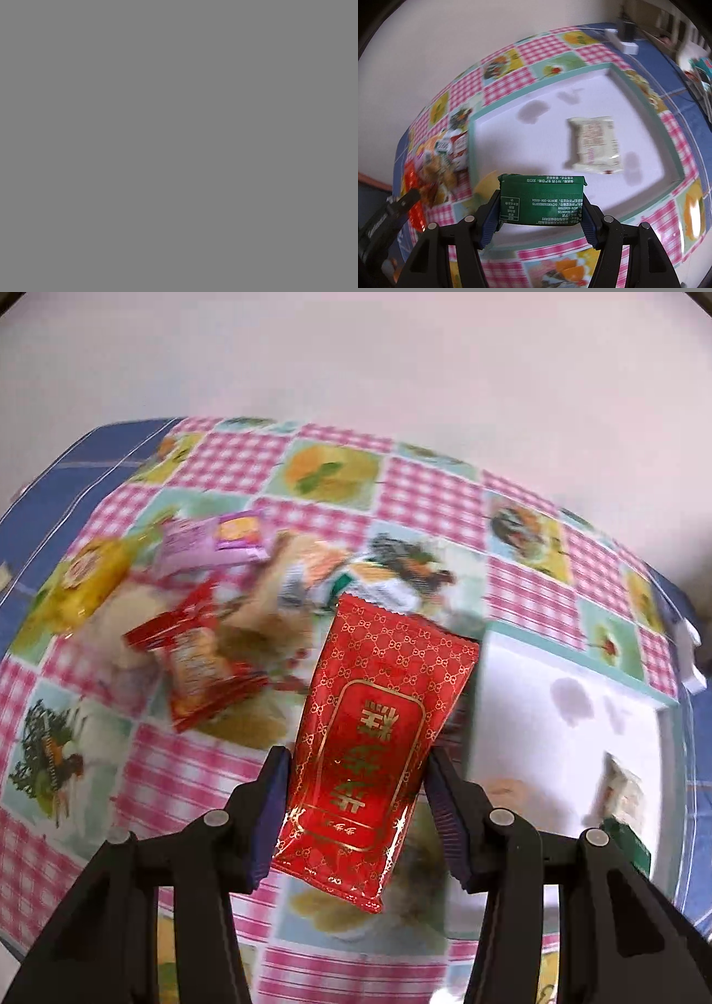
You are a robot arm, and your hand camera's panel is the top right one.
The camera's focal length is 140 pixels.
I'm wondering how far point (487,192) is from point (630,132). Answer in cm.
The distance is about 22.1 centimeters.
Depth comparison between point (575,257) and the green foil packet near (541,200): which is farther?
I'd go with point (575,257).
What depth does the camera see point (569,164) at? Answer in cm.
Maybe 18.1 centimeters.
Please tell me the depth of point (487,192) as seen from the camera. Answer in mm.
That's 168 millimeters.
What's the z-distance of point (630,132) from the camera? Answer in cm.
Somewhere near 16.6 centimeters.
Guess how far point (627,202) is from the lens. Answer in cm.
Its depth is about 14.2 centimeters.
